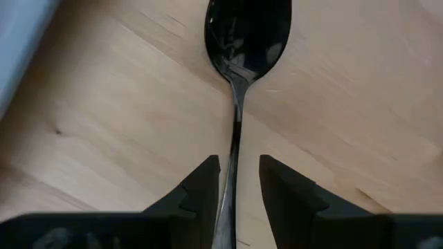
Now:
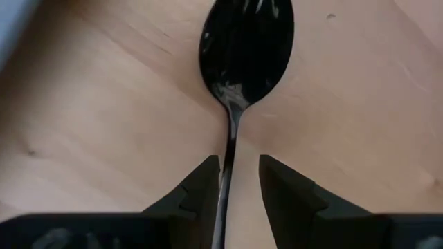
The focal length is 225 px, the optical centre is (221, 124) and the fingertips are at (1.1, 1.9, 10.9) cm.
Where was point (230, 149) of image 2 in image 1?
[236, 132]
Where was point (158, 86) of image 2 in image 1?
[170, 68]
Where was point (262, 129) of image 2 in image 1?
[268, 105]
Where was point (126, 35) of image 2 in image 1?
[137, 21]
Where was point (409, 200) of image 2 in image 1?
[414, 174]
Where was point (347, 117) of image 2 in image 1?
[349, 90]
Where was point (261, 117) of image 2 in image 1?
[266, 93]
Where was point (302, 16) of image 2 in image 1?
out of view
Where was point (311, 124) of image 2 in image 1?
[314, 99]
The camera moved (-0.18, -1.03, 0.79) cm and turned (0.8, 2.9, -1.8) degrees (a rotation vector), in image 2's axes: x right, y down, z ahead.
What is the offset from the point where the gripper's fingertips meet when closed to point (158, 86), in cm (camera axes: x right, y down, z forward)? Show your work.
Same point in image 1: (170, 68)
Lens distortion: small
Without the rotation = (170, 68) rotated by (-0.8, -2.9, 1.8) degrees = (160, 69)
Disparity in y = 69 - 86 = -17 px
Pixels from centre = 69 - 124 = -55 px
Depth = (focal length * move down - pixels from centre * move ahead) / disparity = (225 * (-1.03) - (-55) * 0.79) / (-17) = (-231.75 - (-43.45)) / (-17) = -188.3 / (-17) = 11.1 cm
Right of the camera = (x - centre x) * depth / focal length = (158 - 221) * 11.1 / 225 = -3.1 cm
Down from the camera = (y - centre y) * depth / focal length = (86 - 124) * 11.1 / 225 = -1.9 cm
From the fingertips = (right, down, depth) - fingertips = (-3.1, -1.9, 11.1) - (1.1, 1.9, 10.9) = (-4.2, -3.8, 0.2) cm
Would closing now pinch that exact spot? no
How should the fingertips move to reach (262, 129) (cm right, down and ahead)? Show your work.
Same point in image 1: (268, 105)
Lens distortion: small
Without the rotation = (268, 105) rotated by (-0.8, -2.9, 1.8) degrees = (257, 110)
Disparity in y = 110 - 129 = -19 px
Pixels from centre = 110 - 124 = -14 px
Depth = (focal length * move down - pixels from centre * move ahead) / disparity = (225 * (-1.03) - (-14) * 0.79) / (-19) = (-231.75 - (-11.06)) / (-19) = -220.69 / (-19) = 11.6 cm
Right of the camera = (x - centre x) * depth / focal length = (262 - 221) * 11.6 / 225 = 2.1 cm
Down from the camera = (y - centre y) * depth / focal length = (129 - 124) * 11.6 / 225 = 0.3 cm
From the fingertips = (right, down, depth) - fingertips = (2.1, 0.3, 11.6) - (1.1, 1.9, 10.9) = (1.0, -1.6, 0.7) cm
Would closing now pinch that exact spot? maybe
